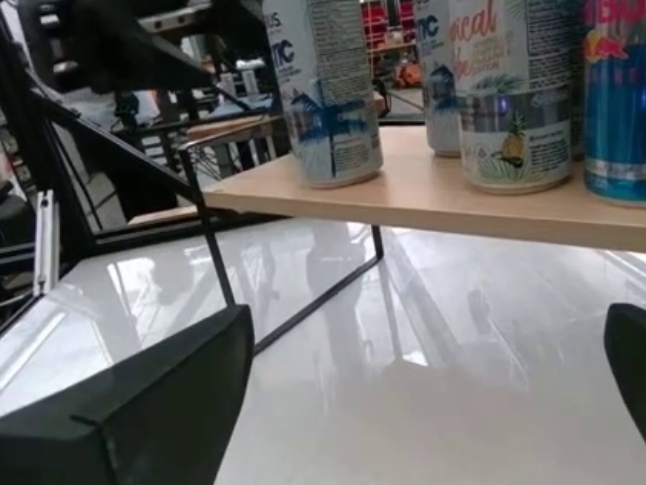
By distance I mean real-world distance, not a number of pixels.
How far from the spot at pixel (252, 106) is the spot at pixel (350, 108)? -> 2230 millimeters
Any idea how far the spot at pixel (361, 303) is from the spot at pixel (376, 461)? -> 196 millimeters
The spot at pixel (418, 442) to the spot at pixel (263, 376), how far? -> 148 millimeters
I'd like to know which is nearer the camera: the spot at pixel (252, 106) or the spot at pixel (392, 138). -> the spot at pixel (392, 138)
